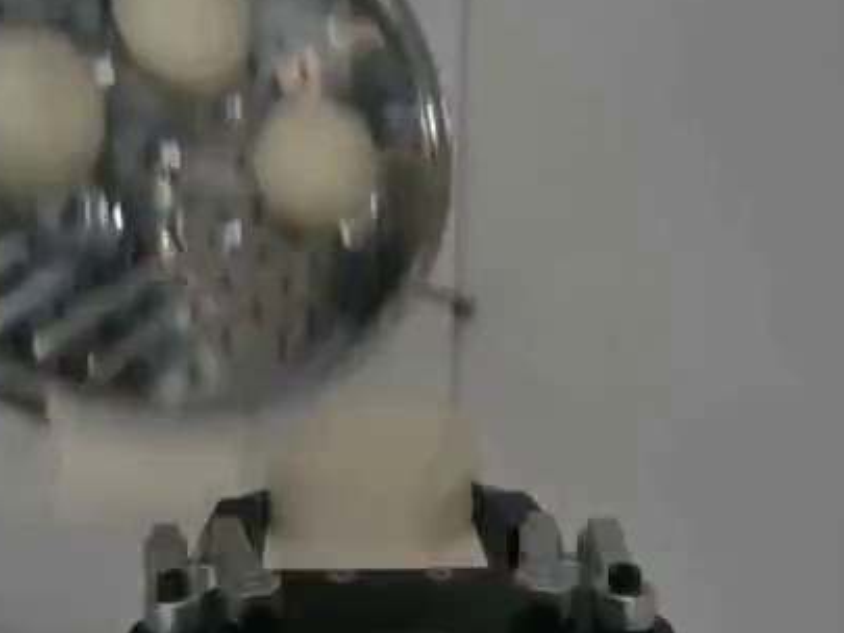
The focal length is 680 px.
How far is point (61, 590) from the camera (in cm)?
43.7
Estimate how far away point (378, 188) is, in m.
0.394
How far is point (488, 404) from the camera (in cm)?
61.7
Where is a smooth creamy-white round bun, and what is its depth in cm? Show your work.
Location: (15, 94)
Edge pixels: (17, 26), (17, 198)
Apparent span = 198 - 26 = 172 px
Real span ≈ 7.9 cm
Distance from the camera = focal length · real span / apparent span = 680 · 7.9 / 172 = 31.2 cm
